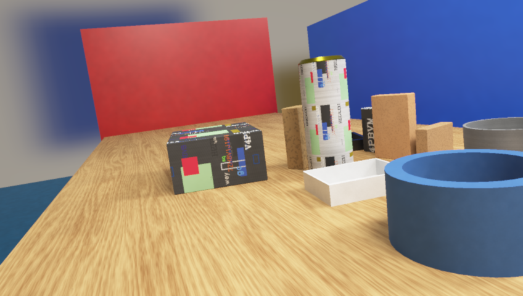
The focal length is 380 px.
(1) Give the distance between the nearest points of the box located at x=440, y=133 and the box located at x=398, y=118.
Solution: 0.008 m
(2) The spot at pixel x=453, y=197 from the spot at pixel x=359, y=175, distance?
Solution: 0.210 m
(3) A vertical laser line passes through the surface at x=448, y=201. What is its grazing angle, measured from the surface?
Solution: 0°
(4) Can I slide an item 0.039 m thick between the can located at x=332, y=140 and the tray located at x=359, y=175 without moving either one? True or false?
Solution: false
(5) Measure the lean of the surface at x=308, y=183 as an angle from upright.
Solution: 0°
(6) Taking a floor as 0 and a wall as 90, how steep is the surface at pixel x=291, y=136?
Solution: 90°
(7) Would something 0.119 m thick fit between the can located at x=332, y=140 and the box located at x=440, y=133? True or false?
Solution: false
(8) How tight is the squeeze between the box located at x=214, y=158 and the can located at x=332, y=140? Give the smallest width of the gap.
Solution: 0.050 m
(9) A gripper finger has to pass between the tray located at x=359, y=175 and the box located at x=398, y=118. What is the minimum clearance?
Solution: 0.071 m
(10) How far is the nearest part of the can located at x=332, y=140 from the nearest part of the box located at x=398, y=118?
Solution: 0.060 m
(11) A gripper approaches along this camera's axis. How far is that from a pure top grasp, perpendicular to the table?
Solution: 81°
